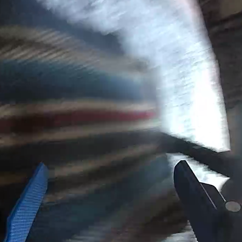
**Question:** Could you check if the surface at (68, 12) is closer to the camera than 13 cm? (Y/N)
**Answer:** N

**Question:** The surface at (172, 75) vs the surface at (176, 3), which is nearer the lens?
**Answer:** the surface at (172, 75)

**Question:** Seen from the camera, which is farther off, the surface at (228, 167) or the surface at (0, 226)?
**Answer:** the surface at (228, 167)

**Question:** I'm trying to figure out how much farther back the surface at (240, 104) is than the surface at (204, 220). Any idea? A rough figure will do.
**Answer:** 199 cm

**Question:** From the surface at (68, 12), how far is the surface at (172, 75)? A rough figure will do.
**Answer:** 28 cm

